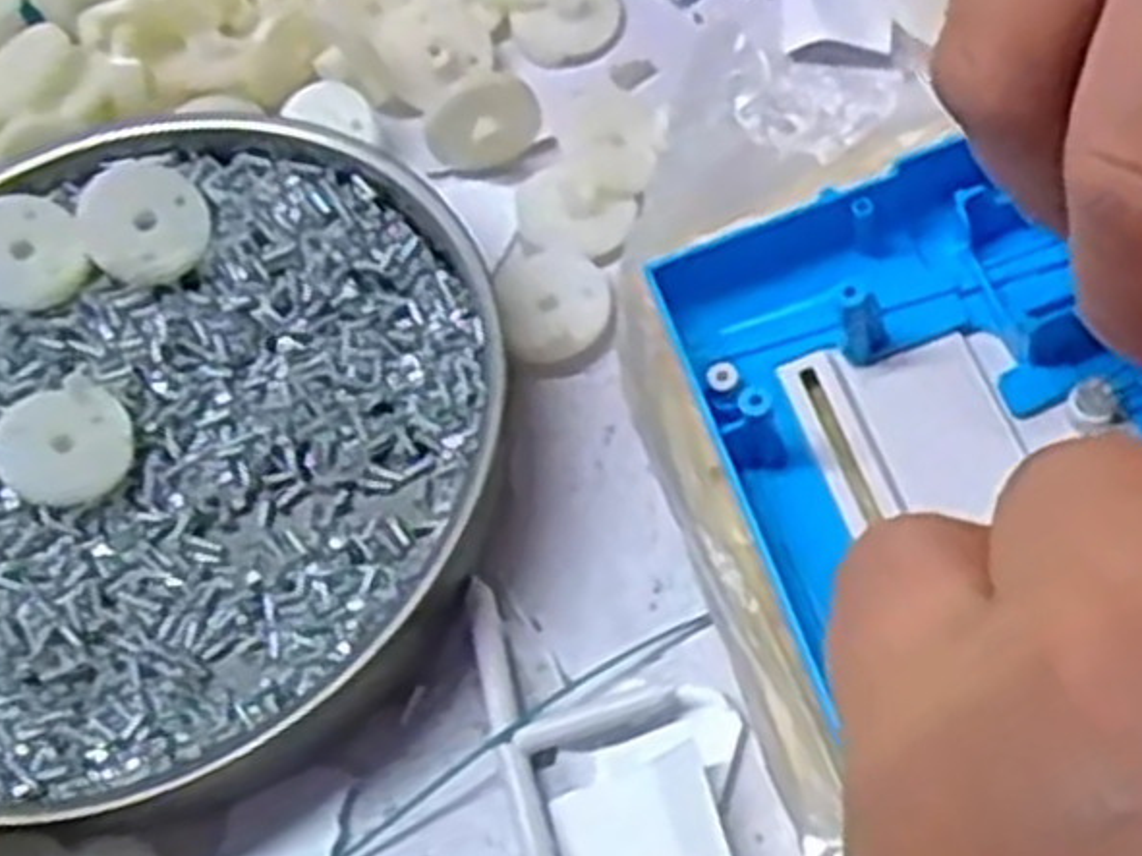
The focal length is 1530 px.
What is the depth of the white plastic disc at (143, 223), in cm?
29.2
